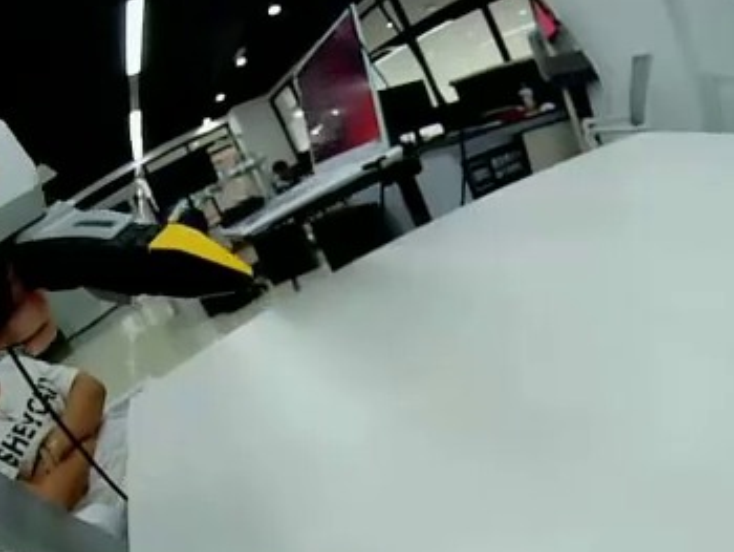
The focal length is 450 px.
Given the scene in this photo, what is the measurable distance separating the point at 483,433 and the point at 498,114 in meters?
2.622

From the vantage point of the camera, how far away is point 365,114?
2.139 ft

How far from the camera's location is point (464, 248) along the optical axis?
49.2cm

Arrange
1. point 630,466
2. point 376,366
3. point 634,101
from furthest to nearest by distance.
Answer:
point 634,101, point 376,366, point 630,466

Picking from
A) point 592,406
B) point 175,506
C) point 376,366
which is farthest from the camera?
point 376,366

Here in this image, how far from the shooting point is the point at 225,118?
16.864ft

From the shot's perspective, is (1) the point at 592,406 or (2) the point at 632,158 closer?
(1) the point at 592,406

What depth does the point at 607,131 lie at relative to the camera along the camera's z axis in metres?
2.050

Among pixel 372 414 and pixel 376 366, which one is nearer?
pixel 372 414

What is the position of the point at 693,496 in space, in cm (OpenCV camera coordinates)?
(12.9, 7.6, 12.1)

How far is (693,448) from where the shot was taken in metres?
0.142

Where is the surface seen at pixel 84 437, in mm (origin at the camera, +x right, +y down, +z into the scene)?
(-582, 300, 728)

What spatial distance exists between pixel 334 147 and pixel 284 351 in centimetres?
50.9

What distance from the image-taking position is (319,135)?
2.832 ft

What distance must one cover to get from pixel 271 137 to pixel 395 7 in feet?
7.120

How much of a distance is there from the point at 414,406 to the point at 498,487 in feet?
0.287

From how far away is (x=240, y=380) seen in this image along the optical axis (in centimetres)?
38.4

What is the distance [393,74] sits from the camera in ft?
14.778

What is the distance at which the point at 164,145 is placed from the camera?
4.968m

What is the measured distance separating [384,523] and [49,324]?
21.5cm

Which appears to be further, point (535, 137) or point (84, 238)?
point (535, 137)

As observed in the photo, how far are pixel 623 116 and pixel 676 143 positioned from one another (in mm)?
1585

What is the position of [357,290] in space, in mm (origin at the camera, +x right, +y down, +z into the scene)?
(-10, 16, 488)
